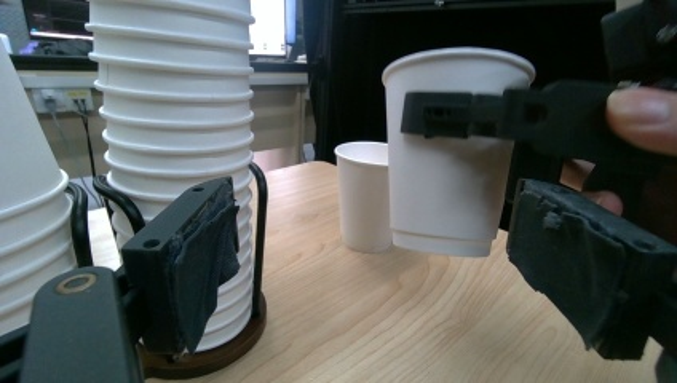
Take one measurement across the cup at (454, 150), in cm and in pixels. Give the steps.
Physical span ≈ 6.6 cm
Edge pixels: (389, 142), (509, 157)
Span in pixels = √((509 - 389)² + (157 - 142)²) = 121 px
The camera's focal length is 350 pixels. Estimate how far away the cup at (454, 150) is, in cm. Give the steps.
Distance = focal length · physical span / span in pixels = 350 · 6.6 / 121 = 19.1 cm
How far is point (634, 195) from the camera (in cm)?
15.6
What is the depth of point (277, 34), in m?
2.038
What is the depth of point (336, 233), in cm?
42.9
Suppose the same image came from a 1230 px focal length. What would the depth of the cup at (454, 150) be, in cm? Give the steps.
Distance = focal length · physical span / span in pixels = 1230 · 6.6 / 121 = 67.1 cm
